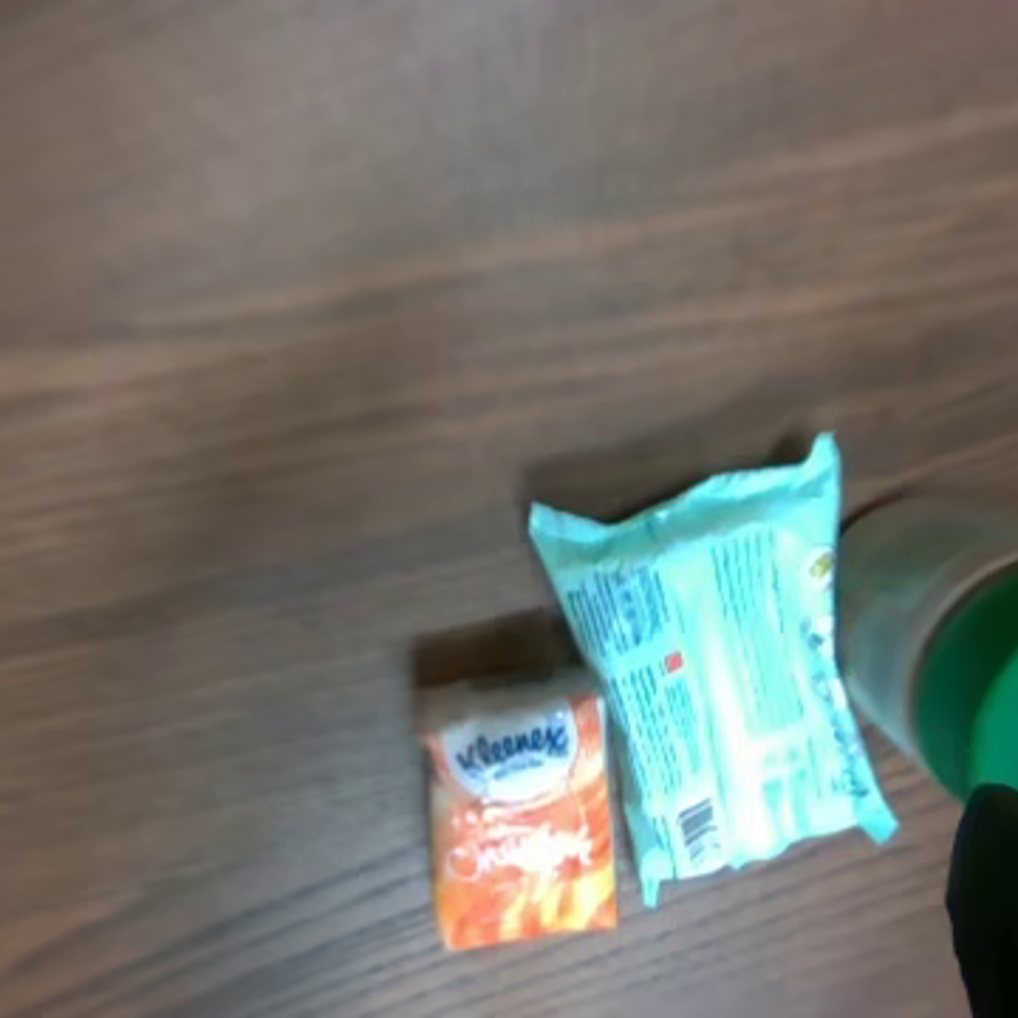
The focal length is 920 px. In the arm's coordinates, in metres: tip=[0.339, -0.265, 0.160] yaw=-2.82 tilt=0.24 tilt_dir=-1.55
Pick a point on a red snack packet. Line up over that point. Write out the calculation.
Red snack packet: pixel (516, 739)
Going straight down, the gripper lands at: (404, 502)
Offset right in the picture: about 0.030 m
Offset up in the picture: about -0.059 m
Picture right, in the arm's axes = (cos(yaw), sin(yaw)) = (cos(-2.82), sin(-2.82)) = (-0.949, -0.316)
Picture up, in the arm's axes = (-sin(yaw), cos(yaw)) = (0.316, -0.949)
Move = offset right * picture right + offset up * picture up = 0.030 * (-0.949, -0.316) + (-0.059) * (0.316, -0.949) = (-0.047, 0.047) m
New position = tip + move = (0.339, -0.265) + (-0.047, 0.047) = (0.292, -0.218) m
Distance to move = sqrt((-0.047)^2 + 0.047^2) = 0.066 m
Already lined up (within 0.02 m)? 0.066 >= 0.02, so no
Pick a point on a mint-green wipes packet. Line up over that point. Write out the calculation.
Mint-green wipes packet: pixel (691, 583)
Going straight down, the gripper lands at: (404, 502)
Offset right in the picture: about 0.074 m
Offset up in the picture: about -0.016 m
Picture right, in the arm's axes = (cos(yaw), sin(yaw)) = (cos(-2.82), sin(-2.82)) = (-0.949, -0.316)
Picture up, in the arm's axes = (-sin(yaw), cos(yaw)) = (0.316, -0.949)
Move = offset right * picture right + offset up * picture up = 0.074 * (-0.949, -0.316) + (-0.016) * (0.316, -0.949) = (-0.075, -0.008) m
New position = tip + move = (0.339, -0.265) + (-0.075, -0.008) = (0.264, -0.273) m
Distance to move = sqrt((-0.075)^2 + (-0.008)^2) = 0.075 m
Already lined up (within 0.02 m)? 0.075 >= 0.02, so no
